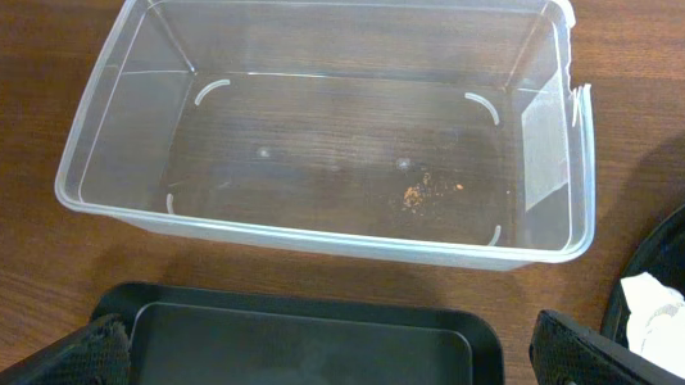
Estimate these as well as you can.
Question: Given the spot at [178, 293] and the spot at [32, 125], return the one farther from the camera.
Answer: spot at [32, 125]

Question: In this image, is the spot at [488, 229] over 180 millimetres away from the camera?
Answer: yes

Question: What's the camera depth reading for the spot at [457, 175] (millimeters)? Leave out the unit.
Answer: 338

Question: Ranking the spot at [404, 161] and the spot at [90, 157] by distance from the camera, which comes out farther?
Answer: spot at [404, 161]

